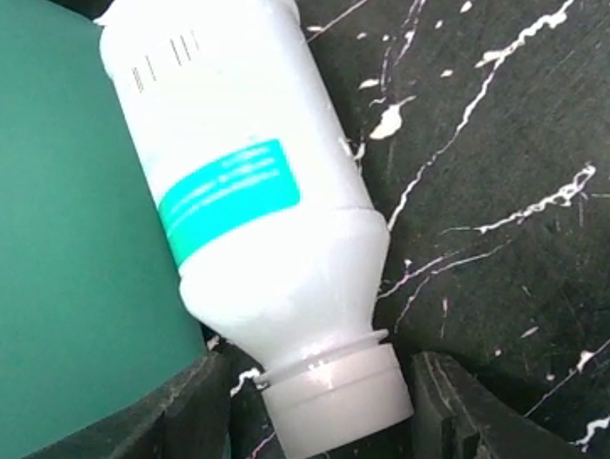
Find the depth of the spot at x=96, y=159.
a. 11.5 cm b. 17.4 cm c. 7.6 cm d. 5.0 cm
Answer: b
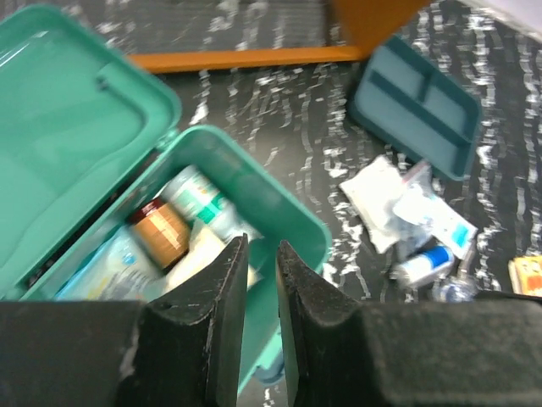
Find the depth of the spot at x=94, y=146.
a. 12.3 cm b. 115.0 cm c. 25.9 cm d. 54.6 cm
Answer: c
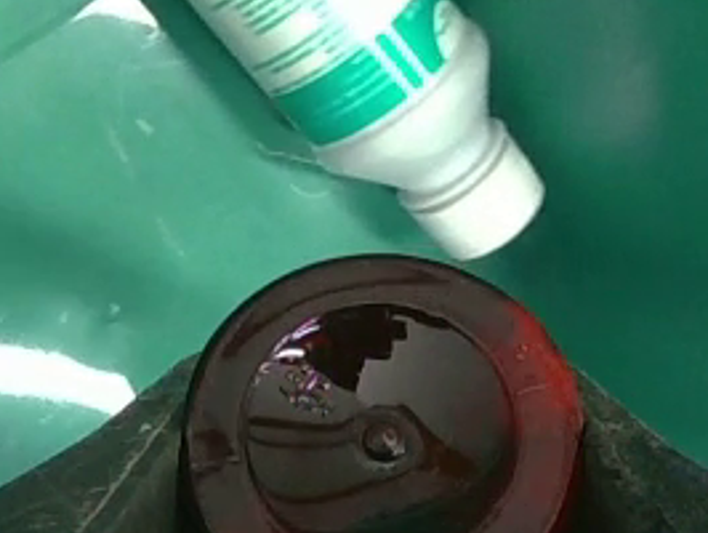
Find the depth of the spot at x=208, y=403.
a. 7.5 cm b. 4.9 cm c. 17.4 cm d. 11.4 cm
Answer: d
